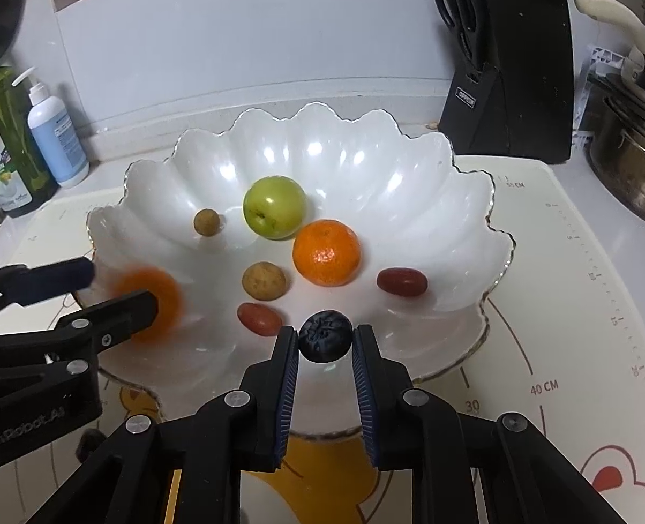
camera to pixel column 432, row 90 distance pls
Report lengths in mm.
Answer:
Estimated at 376 mm.
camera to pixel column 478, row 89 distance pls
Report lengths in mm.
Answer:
Estimated at 287 mm.
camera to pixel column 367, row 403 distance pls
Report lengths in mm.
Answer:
Estimated at 81 mm.
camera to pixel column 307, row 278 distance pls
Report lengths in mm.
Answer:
Estimated at 221 mm.
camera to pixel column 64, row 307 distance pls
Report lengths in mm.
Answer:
Estimated at 231 mm.
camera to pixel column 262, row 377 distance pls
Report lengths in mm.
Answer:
Estimated at 89 mm.
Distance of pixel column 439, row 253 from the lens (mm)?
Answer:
Roughly 221 mm from the viewpoint.
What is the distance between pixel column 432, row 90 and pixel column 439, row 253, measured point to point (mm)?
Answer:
276 mm
